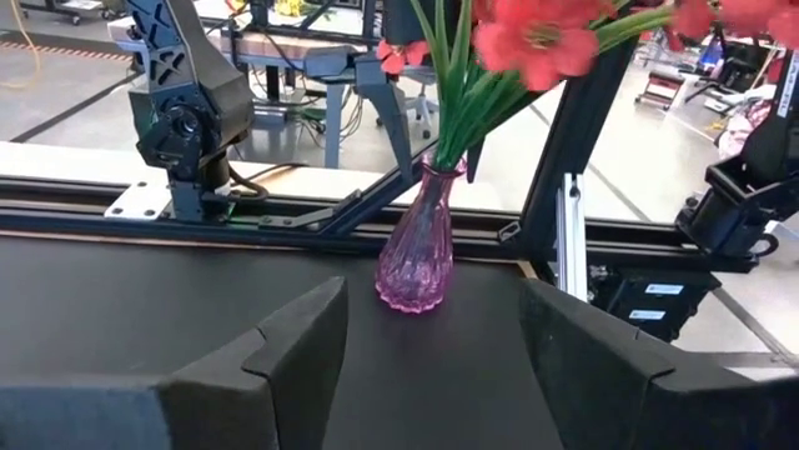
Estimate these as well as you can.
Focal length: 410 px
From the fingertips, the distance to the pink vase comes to 8.7 inches.
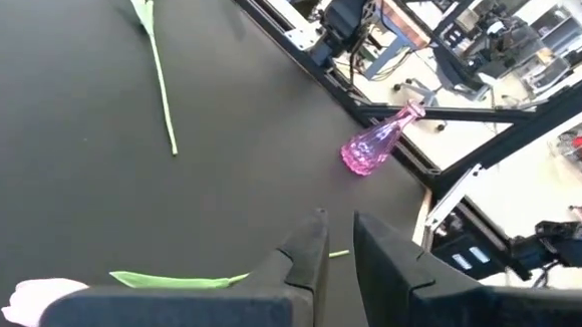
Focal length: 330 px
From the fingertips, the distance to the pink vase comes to 16.9 inches.
